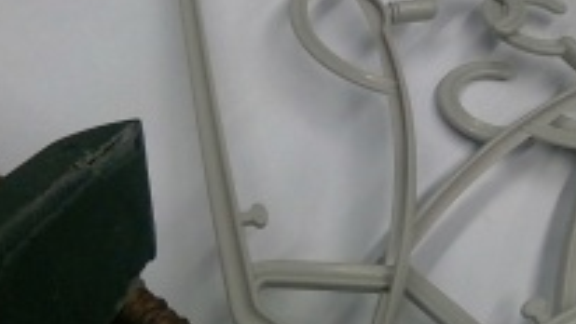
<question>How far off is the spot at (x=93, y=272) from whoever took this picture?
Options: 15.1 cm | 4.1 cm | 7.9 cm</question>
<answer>7.9 cm</answer>
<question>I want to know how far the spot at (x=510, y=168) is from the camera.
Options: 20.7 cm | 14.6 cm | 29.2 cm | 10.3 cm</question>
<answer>29.2 cm</answer>
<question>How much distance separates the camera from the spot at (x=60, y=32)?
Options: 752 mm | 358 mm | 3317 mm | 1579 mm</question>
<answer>358 mm</answer>
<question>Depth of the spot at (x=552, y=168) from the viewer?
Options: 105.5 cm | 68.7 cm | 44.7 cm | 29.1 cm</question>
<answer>29.1 cm</answer>
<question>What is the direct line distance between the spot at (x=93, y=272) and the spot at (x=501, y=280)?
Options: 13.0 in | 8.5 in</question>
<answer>8.5 in</answer>
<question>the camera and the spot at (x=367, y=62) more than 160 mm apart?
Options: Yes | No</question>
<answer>Yes</answer>
